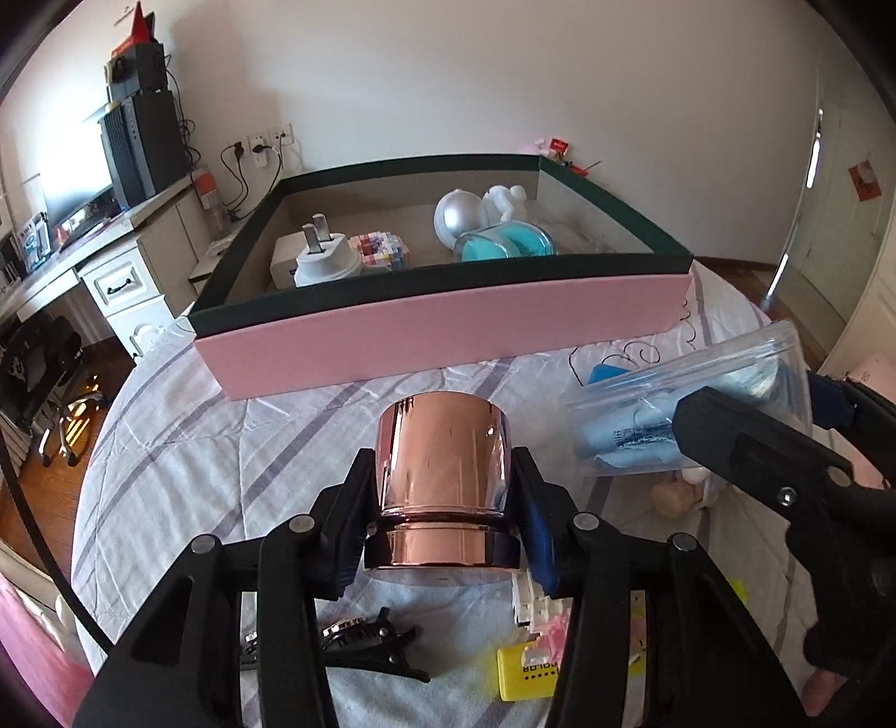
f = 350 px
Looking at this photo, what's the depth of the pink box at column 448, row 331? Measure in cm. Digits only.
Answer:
16.4
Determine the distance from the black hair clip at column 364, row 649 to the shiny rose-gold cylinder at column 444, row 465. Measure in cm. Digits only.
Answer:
6.9
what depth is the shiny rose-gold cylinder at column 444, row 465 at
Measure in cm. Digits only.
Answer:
9.3
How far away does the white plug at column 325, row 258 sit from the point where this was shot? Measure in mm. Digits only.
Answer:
153
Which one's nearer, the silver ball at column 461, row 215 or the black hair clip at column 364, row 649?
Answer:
black hair clip
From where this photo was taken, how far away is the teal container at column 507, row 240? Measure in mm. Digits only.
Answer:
176
